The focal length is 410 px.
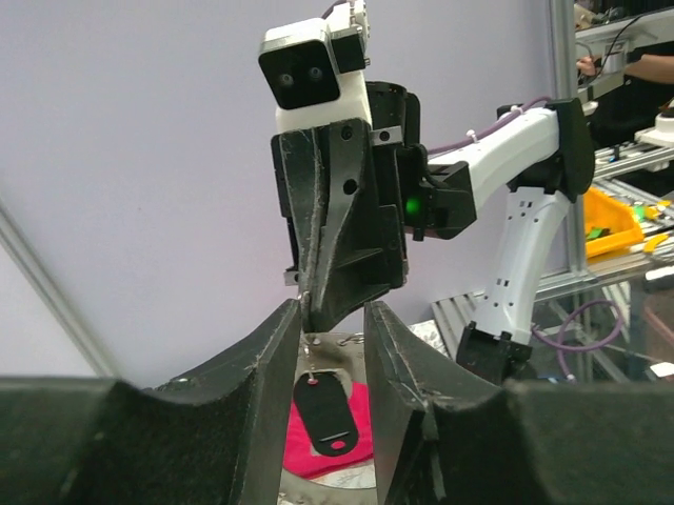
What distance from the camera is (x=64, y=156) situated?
0.722 metres

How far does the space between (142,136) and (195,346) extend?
452mm

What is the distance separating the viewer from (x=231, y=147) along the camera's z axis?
72.6 cm

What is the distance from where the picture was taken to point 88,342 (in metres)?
0.871

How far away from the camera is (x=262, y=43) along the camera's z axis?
0.229m

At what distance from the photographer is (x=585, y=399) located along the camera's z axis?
3.2cm

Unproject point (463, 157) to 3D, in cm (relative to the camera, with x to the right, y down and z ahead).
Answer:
(11.9, -9.7, 39.2)

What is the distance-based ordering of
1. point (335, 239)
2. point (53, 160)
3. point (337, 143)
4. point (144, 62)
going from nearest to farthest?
1. point (335, 239)
2. point (337, 143)
3. point (144, 62)
4. point (53, 160)

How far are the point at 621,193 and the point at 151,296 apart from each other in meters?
1.135

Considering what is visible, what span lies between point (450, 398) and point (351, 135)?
182 mm

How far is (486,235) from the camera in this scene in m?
0.815

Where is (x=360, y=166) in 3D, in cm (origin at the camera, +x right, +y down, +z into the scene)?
(1.1, -4.8, 21.4)

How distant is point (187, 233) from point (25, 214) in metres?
0.302

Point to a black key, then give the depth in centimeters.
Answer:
(330, 412), 16.9 centimeters

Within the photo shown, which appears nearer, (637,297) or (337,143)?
(337,143)

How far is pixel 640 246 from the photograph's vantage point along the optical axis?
2.637ft

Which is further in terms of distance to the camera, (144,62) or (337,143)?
(144,62)

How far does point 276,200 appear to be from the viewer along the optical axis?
76.9 cm
